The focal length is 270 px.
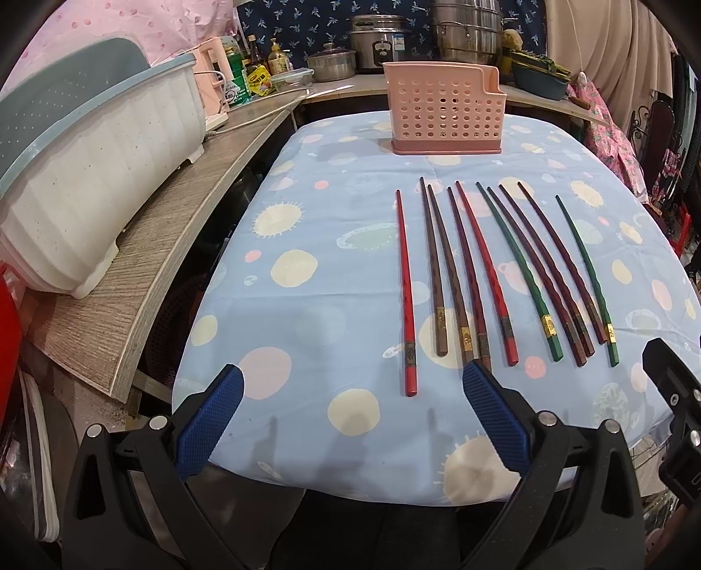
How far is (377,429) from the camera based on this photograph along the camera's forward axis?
0.525 feet

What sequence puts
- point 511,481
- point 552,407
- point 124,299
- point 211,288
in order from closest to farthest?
point 511,481 → point 552,407 → point 124,299 → point 211,288

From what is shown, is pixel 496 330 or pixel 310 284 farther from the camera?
pixel 310 284

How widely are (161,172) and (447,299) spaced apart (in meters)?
0.387

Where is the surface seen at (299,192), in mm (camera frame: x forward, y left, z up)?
(350, 70, 125)

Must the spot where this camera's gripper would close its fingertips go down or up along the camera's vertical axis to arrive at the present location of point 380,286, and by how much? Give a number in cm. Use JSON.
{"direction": "up", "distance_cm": 3.3}

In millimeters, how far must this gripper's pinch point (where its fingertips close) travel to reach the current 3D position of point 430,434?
85

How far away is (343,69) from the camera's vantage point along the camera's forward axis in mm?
742

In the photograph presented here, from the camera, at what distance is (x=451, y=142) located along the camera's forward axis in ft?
1.160

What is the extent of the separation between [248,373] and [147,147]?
0.303 meters

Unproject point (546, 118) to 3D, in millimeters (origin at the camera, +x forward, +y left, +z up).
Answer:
(628, -693, 588)

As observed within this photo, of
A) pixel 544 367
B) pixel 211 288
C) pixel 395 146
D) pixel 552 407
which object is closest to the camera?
pixel 552 407

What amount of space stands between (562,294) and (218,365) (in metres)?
0.316

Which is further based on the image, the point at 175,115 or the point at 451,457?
the point at 175,115

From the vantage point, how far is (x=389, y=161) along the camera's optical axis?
37.0 cm

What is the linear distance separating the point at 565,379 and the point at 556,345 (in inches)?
1.14

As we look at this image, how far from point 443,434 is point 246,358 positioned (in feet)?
0.531

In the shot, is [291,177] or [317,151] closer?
[291,177]

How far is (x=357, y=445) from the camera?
0.155m

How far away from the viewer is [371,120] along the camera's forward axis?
0.504 m

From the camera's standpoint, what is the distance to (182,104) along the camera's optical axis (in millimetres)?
271

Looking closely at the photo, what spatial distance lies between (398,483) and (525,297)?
180mm

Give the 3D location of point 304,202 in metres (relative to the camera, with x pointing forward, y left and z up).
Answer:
(0.331, 0.060, 0.104)

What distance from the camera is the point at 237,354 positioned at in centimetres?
21.1

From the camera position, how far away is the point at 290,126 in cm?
66.3

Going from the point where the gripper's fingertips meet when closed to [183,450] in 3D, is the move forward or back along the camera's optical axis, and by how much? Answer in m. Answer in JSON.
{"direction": "back", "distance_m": 0.075}

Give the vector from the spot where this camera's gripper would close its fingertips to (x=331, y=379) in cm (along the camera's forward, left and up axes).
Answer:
(5.7, 1.4, -3.5)
